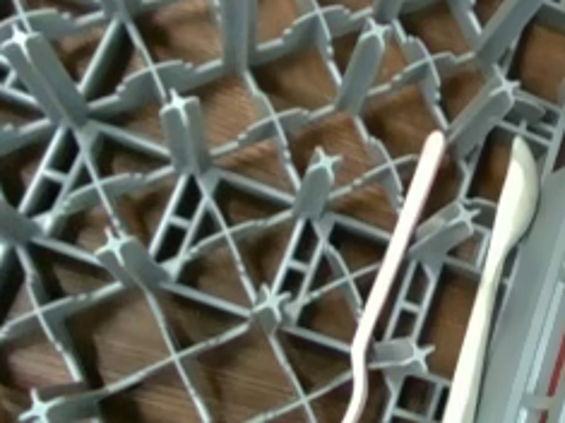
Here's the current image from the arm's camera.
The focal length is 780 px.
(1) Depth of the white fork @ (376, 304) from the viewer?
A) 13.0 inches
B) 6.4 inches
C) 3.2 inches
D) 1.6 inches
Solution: A
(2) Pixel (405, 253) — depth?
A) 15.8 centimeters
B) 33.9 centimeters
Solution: B
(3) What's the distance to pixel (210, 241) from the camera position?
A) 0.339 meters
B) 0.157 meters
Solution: A
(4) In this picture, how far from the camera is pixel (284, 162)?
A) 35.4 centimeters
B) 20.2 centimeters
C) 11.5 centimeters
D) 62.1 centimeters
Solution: A
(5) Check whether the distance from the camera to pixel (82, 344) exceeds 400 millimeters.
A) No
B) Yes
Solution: A
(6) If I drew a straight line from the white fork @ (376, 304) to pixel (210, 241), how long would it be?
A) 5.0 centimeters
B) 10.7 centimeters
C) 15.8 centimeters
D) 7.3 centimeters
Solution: D
